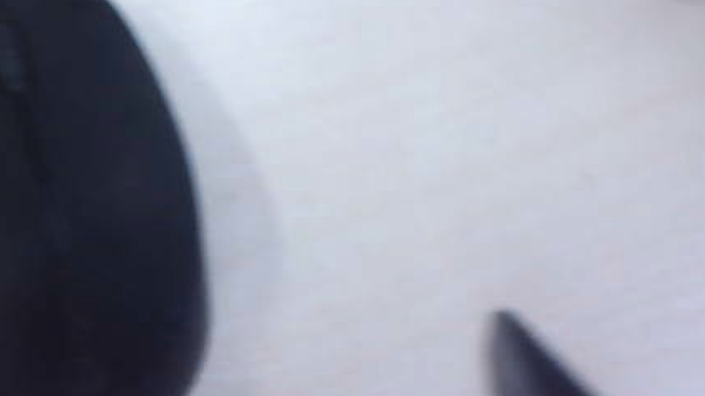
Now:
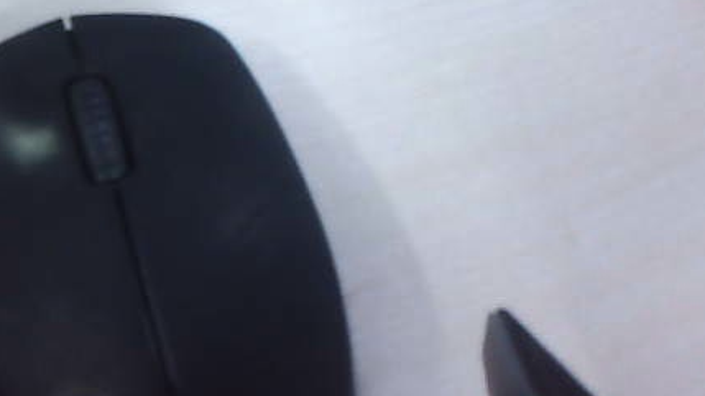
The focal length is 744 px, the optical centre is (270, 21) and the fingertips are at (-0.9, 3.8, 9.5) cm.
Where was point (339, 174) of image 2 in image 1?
[201, 111]
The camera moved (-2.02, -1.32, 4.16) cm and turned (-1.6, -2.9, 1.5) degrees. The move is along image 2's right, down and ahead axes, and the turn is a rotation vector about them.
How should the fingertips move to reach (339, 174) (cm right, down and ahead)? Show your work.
In image 1: (201, 111)
Lens distortion: small
With the camera's turn undone = (201, 111) rotated by (1.6, 2.9, -1.5) degrees = (241, 91)
Parallax in x = 241 - 339 = -98 px
Pixels from centre = 241 - 270 = -29 px
Depth = (focal length · move right - pixels from centre · move ahead) / parallax = (744 · (-2.02) - (-29) · 4.16) / (-98) = (-1502.88 - (-120.64)) / (-98) = -1382.24 / (-98) = 14.1 cm
Right of the camera = (x - centre x) · depth / focal length = (339 - 270) · 14.1 / 744 = 1.3 cm
Down from the camera = (y - centre y) · depth / focal length = (174 - 21) · 14.1 / 744 = 2.9 cm
Offset = (right, down, depth) - fingertips = (1.3, 2.9, 14.1) - (-0.9, 3.8, 9.5) = (2.2, -0.9, 4.6) cm
Between the fingers? no
